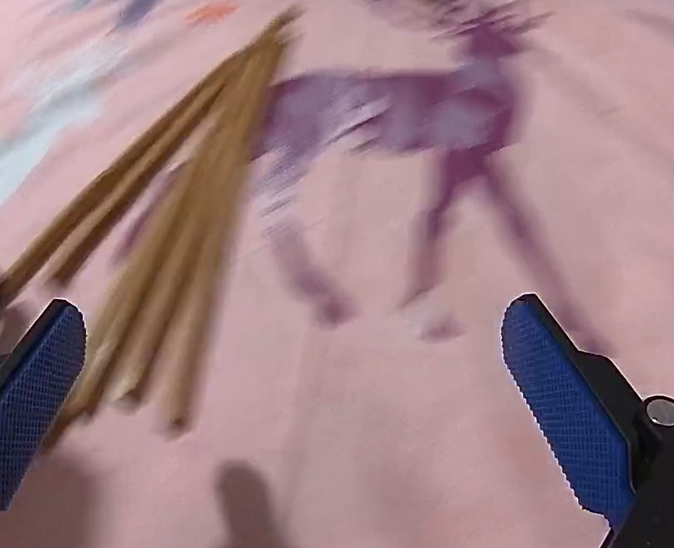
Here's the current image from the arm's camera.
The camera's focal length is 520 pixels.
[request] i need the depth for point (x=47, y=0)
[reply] about 13.0 inches
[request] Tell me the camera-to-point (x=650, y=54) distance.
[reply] about 8.5 inches
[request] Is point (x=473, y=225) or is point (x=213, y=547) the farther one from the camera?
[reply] point (x=473, y=225)
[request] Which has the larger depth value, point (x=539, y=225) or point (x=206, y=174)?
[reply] point (x=206, y=174)
